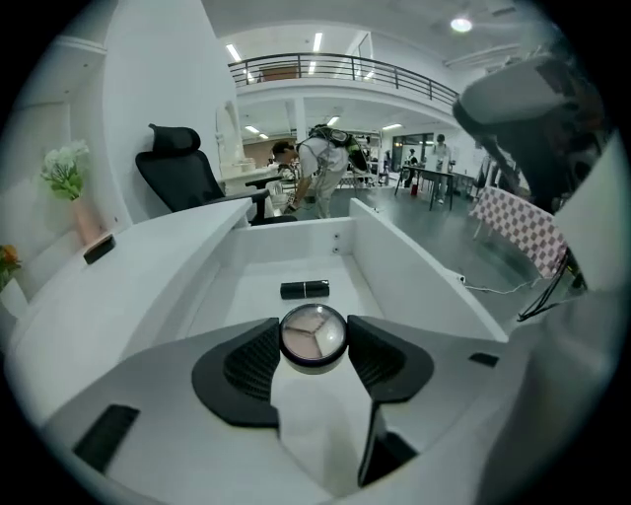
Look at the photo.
Q: What's the distance from my viewpoint to point [211, 166] in centimetres?
A: 101.7
Q: How far are the round compact seen at [314, 338] and point [211, 166] from each other in centimetres?
A: 147.6
Q: Tell which is farther away: point [242, 120] or the round compact seen at [314, 338].
A: point [242, 120]
Q: Need depth of the black tube seen at [304, 289] from the camera. In centimetres, please.
A: 21.4
Q: What distance is point [402, 191] from the camera at in centimetres?
A: 362.3
Q: How far is point [403, 288] from where the picture was taken in centimetres?
A: 14.0
Q: What is the distance between the camera and point [381, 192] in centimetres?
A: 348.9
